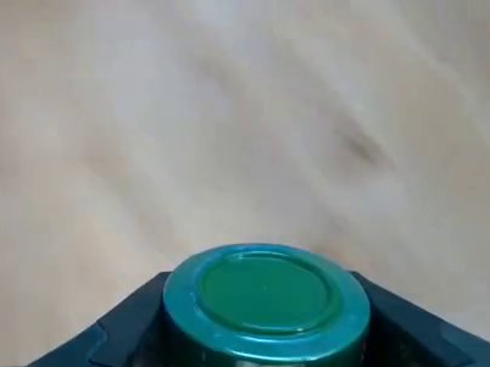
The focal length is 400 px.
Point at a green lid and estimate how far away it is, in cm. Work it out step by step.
Location: (268, 309)
Edge pixels: (172, 330), (366, 330)
Size in the image = 366 − 172 = 194 px
Actual size ≈ 3.9 cm
Distance = focal length × actual size / size in the image = 400 × 3.9 / 194 = 8.0 cm
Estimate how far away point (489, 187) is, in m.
0.191
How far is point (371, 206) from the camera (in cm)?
20.7
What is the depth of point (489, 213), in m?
0.191
